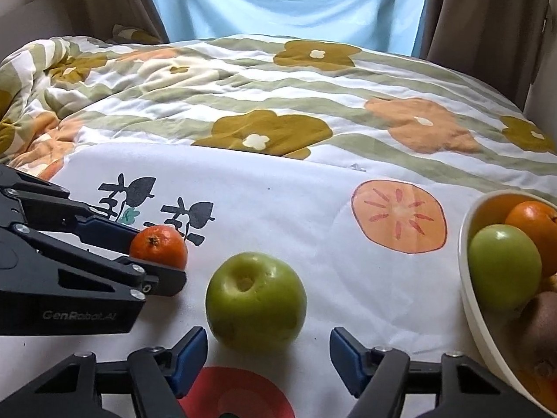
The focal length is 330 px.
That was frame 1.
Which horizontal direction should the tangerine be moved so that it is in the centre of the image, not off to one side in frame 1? Right
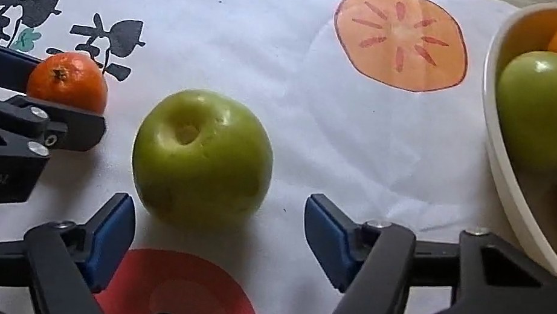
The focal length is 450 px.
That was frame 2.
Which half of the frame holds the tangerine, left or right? Left
